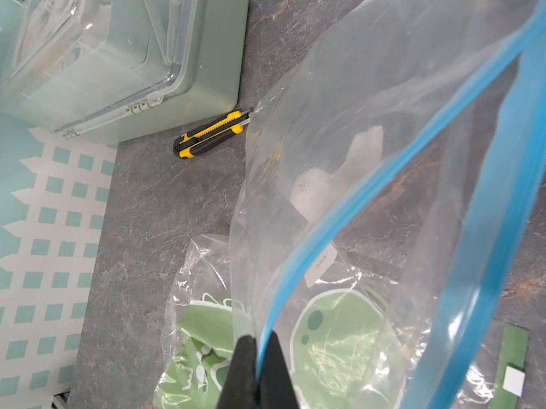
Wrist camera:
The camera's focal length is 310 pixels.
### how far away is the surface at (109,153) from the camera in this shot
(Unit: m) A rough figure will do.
0.72 m

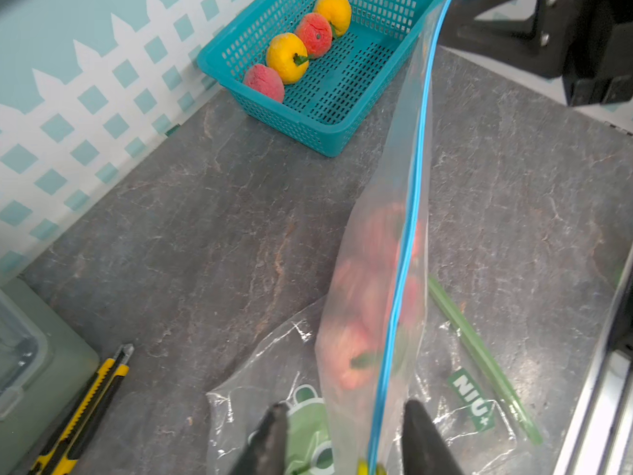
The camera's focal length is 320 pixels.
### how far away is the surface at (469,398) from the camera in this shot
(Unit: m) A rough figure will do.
0.37 m

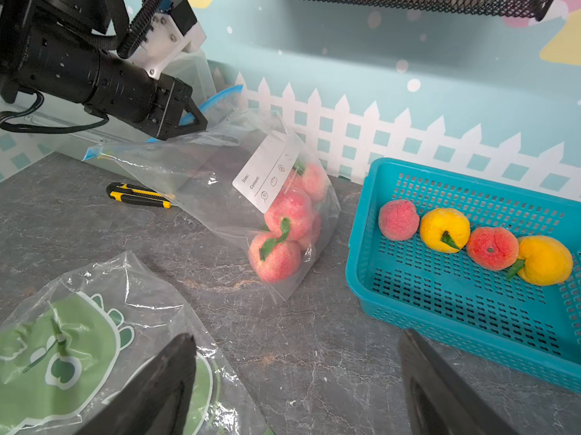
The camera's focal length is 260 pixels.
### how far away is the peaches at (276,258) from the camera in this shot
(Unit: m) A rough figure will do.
0.38 m

